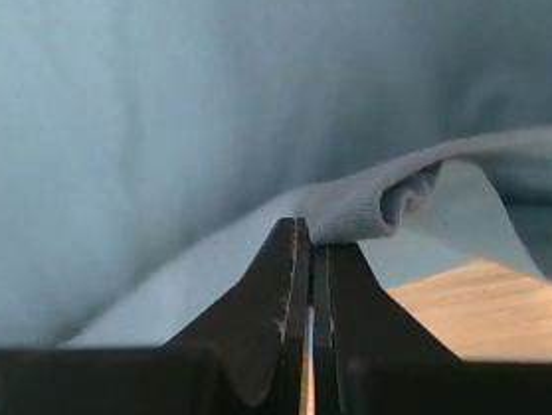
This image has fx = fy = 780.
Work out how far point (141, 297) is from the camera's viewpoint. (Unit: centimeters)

36.8 cm

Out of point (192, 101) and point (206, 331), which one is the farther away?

Point (192, 101)

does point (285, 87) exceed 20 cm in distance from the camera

Yes

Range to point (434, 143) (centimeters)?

27.5 cm

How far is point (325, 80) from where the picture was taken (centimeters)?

28.6 cm

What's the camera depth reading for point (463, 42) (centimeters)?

25.7 cm

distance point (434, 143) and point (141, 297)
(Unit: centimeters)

16.4 cm

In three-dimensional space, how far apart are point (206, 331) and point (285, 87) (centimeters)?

21.4 cm

